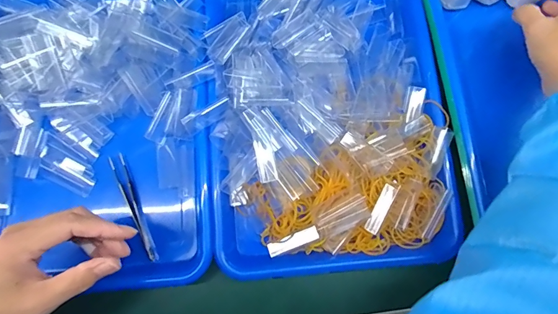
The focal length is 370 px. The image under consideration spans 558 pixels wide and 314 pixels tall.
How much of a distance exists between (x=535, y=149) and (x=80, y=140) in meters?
0.426

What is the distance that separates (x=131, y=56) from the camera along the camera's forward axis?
1.266 ft

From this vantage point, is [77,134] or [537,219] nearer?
[537,219]

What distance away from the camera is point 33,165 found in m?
0.398

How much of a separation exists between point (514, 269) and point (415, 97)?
0.681 ft

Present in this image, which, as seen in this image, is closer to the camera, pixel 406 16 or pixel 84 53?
pixel 84 53

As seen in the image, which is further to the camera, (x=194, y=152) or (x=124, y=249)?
(x=194, y=152)

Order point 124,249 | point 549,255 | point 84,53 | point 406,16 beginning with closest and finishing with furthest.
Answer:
point 549,255 → point 124,249 → point 84,53 → point 406,16

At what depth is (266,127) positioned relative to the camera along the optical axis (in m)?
0.393

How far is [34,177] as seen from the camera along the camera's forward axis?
1.312ft

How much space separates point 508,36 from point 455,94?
13.5cm

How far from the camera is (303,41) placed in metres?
0.398

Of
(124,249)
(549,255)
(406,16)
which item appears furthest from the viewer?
(406,16)

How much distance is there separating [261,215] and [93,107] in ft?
0.692

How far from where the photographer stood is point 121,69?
1.268 feet

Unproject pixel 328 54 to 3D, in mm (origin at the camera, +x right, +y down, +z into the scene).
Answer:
(55, -113, 399)

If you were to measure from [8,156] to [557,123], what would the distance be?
51.7 cm

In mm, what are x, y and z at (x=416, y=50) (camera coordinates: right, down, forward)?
(157, -121, 412)

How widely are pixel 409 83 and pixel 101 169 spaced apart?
13.59 inches

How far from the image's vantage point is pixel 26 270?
281mm

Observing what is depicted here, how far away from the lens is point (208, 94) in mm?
395

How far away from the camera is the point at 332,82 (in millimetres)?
396

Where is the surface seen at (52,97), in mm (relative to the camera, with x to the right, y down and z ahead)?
(-236, -62, 389)
